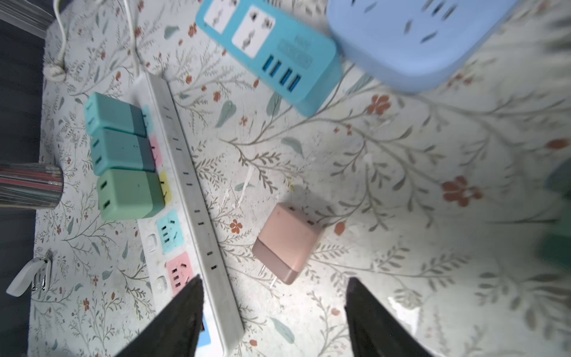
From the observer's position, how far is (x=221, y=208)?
8.45 inches

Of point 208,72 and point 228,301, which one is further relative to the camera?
point 208,72

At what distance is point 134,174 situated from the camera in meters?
0.196

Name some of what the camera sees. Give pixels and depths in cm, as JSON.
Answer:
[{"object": "white power strip", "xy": [192, 185], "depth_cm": 21.9}, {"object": "pink plug", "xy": [285, 242], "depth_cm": 15.3}]

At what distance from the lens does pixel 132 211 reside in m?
0.183

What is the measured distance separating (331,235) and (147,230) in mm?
195

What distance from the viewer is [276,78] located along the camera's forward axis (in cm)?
16.0

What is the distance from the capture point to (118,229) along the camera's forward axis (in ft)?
0.982

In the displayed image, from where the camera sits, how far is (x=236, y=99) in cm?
21.6

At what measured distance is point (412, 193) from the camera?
0.140 meters

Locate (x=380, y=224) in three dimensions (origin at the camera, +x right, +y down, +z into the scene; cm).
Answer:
(7.7, 3.5, 14.7)

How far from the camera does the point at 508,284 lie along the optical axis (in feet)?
0.381

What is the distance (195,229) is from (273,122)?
123mm

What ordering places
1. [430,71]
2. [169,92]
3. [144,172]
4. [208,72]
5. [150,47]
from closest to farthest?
[430,71], [144,172], [208,72], [169,92], [150,47]

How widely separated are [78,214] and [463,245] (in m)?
0.528

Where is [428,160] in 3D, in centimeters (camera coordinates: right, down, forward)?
(10.5, -0.8, 13.7)

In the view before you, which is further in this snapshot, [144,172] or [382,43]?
[144,172]

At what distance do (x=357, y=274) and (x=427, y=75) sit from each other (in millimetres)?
134
